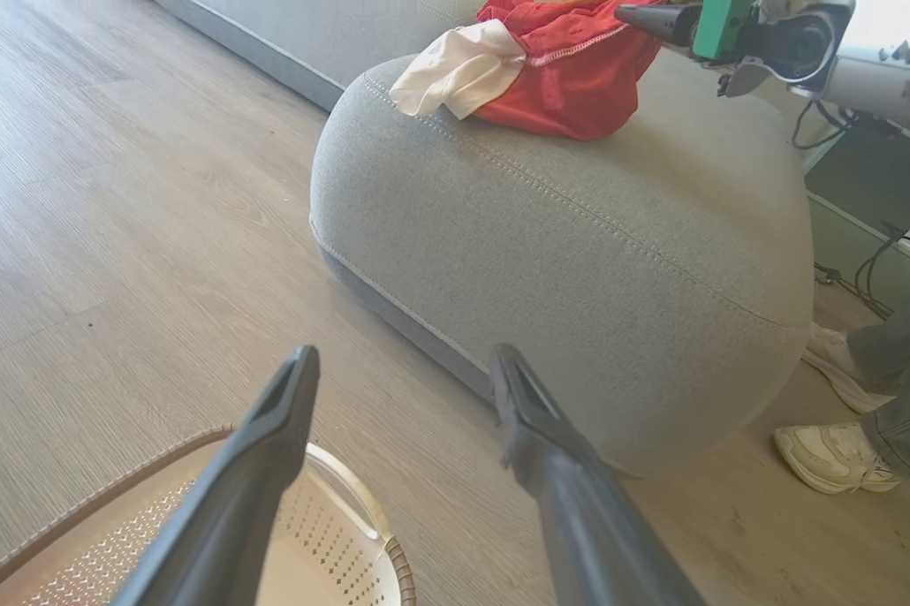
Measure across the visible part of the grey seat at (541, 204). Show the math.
Actual span ≈ 53.1 cm
Edges: (341, 97), (804, 345)
Span in pixels = sqrt((804 - 341)^2 + (345 - 97)^2) = 525 px
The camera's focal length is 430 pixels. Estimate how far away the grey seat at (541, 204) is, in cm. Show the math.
Distance from the camera = focal length * actual span / span in pixels = 430 * 53.1 / 525 = 43.5 cm
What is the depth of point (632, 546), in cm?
6.0
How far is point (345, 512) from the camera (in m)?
0.356
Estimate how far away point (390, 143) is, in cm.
46.7
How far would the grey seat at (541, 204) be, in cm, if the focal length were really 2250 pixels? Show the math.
Distance from the camera = focal length * actual span / span in pixels = 2250 * 53.1 / 525 = 227.6 cm
